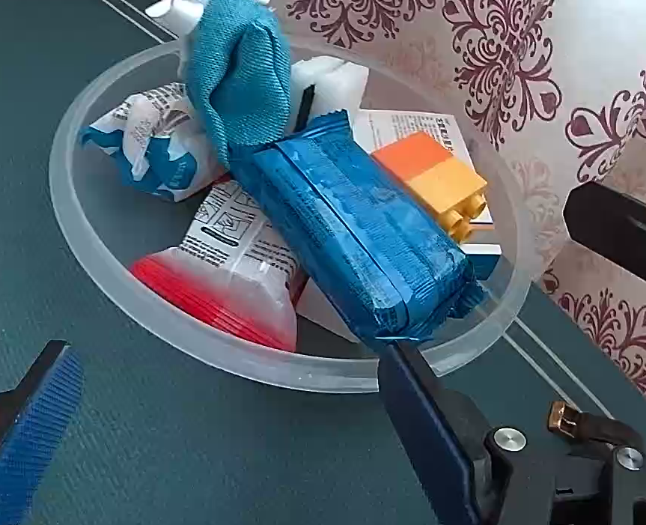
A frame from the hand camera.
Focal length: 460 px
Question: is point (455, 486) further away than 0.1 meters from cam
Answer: No.

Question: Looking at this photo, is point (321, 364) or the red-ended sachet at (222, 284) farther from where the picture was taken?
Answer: The red-ended sachet at (222, 284).

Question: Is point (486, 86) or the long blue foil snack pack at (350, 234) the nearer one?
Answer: The long blue foil snack pack at (350, 234).

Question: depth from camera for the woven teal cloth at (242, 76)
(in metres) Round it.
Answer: 0.15 meters.

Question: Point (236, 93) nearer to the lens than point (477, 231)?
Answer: Yes.

